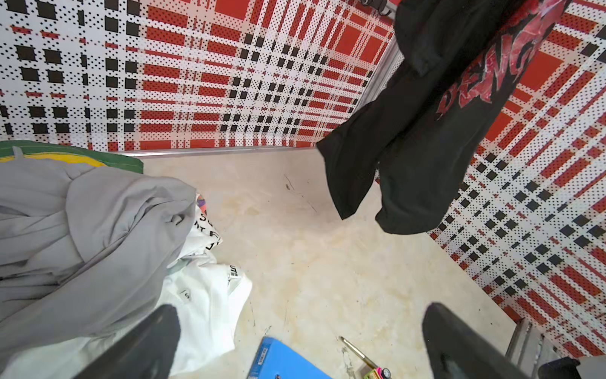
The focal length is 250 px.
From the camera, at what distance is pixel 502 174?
27.16 inches

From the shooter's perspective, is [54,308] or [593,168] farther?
[593,168]

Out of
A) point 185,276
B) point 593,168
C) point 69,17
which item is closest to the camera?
point 185,276

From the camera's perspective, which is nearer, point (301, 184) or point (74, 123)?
point (74, 123)

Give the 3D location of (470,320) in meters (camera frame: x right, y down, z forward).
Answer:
(0.393, 0.285, 0.619)

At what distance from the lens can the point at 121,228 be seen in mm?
294

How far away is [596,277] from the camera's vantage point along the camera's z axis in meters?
0.596

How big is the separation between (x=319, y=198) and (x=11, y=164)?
573 mm

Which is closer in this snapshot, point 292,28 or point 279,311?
point 279,311

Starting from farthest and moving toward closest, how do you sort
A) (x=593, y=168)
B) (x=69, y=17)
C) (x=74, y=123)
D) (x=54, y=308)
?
1. (x=593, y=168)
2. (x=74, y=123)
3. (x=69, y=17)
4. (x=54, y=308)

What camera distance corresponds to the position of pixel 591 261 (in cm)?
59.6

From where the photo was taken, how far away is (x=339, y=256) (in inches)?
23.06

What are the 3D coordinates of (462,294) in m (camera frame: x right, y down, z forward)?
(0.409, 0.251, 0.675)

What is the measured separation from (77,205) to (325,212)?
1.654 feet

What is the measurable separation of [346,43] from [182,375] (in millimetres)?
790

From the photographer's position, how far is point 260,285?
460 mm

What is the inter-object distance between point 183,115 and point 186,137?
0.213 ft

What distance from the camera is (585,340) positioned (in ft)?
2.055

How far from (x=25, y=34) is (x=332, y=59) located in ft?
2.130

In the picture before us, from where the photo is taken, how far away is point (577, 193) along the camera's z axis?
1.943 ft

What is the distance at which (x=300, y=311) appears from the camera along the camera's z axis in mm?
457

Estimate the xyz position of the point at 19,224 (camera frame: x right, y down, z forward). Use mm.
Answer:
(-301, 34, 270)

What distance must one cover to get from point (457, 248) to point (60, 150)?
38.87 inches
